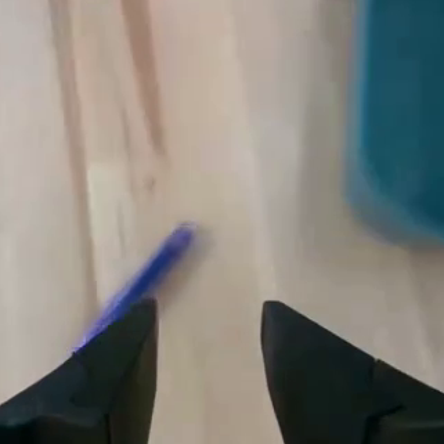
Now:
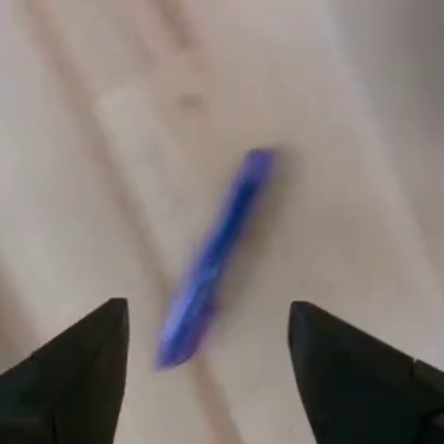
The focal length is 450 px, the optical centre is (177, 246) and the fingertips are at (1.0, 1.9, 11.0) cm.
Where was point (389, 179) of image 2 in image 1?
[268, 273]
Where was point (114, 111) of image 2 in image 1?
[97, 176]
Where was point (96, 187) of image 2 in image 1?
[67, 224]
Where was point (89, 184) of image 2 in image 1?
[63, 220]
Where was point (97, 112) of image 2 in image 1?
[87, 174]
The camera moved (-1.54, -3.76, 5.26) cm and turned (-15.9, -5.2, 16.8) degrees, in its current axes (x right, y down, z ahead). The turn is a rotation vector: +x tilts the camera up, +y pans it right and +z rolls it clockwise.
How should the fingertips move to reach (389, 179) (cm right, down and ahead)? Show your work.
Match in image 1: (268, 273)
Lens distortion: small
Without the rotation = (268, 273) rotated by (15.9, 5.2, -16.8) degrees = (300, 112)
Shift in x = 300 − 389 = -89 px
Pixels from centre = 300 − 177 = 123 px
Depth = (focal length × move right − pixels from centre × move ahead) ÷ shift = (450 × (-1.54) − 123 × 5.26) ÷ (-89) = (-693 − 646.98) ÷ (-89) = -1339.98 ÷ (-89) = 15.1 cm
Right of the camera = (x − centre x) × depth ÷ focal length = (389 − 177) × 15.1 ÷ 450 = 7.1 cm
Down from the camera = (y − centre y) × depth ÷ focal length = (179 − 246) × 15.1 ÷ 450 = -2.2 cm
From the fingertips = (right, down, depth) − fingertips = (7.1, -2.2, 15.1) − (1.0, 1.9, 11.0) = (6.1, -4.1, 4.1) cm
Between the fingers? no
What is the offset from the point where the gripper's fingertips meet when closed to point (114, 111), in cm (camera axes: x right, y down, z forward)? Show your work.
Match in image 1: (97, 176)
Lens distortion: small
Without the rotation = (97, 176) rotated by (15.9, 5.2, -16.8) degrees = (97, 66)
Shift in y = 66 − 111 = -45 px
Pixels from centre = 66 − 246 = -180 px
Depth = (focal length × move down − pixels from centre × move ahead) ÷ shift = (450 × (-3.76) − (-180) × 5.26) ÷ (-45) = (-1692 − (-946.8)) ÷ (-45) = -745.2 ÷ (-45) = 16.6 cm
Right of the camera = (x − centre x) × depth ÷ focal length = (114 − 177) × 16.6 ÷ 450 = -2.3 cm
Down from the camera = (y − centre y) × depth ÷ focal length = (111 − 246) × 16.6 ÷ 450 = -5.0 cm
From the fingertips = (right, down, depth) − fingertips = (-2.3, -5.0, 16.6) − (1.0, 1.9, 11.0) = (-3.3, -6.9, 5.6) cm
Between the fingers? no
